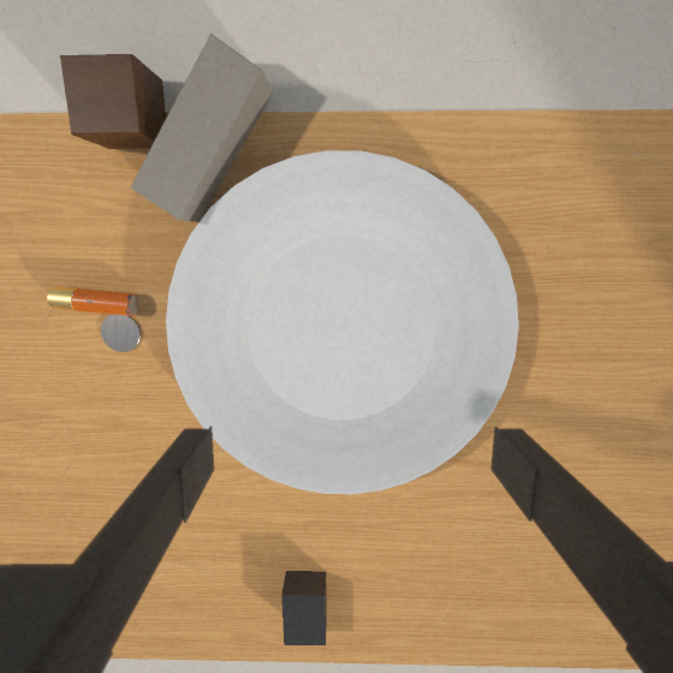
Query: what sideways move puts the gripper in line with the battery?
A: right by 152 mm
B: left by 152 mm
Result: B
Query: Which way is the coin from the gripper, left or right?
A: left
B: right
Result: A
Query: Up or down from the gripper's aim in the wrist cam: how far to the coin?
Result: Up by 11 mm.
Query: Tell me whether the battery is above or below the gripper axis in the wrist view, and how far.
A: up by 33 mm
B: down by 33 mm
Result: A
